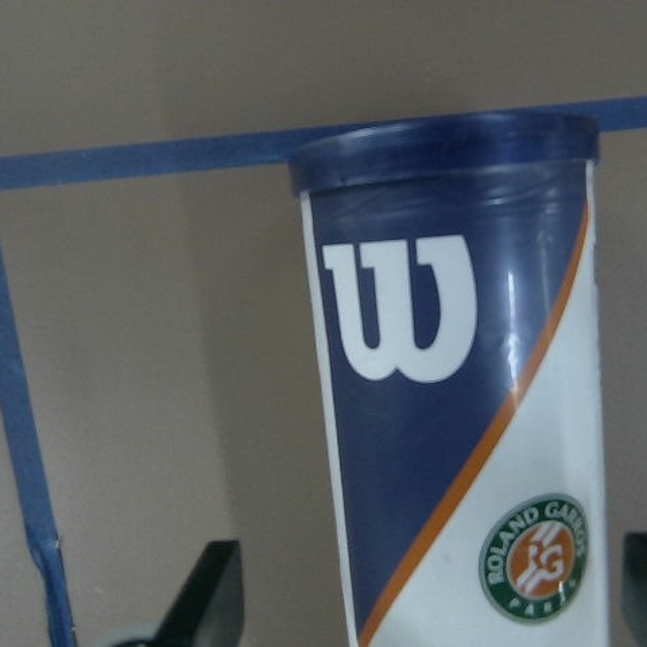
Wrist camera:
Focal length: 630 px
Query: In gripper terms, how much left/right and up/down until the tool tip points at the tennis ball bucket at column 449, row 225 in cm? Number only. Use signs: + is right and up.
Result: [+0.2, +8.1]
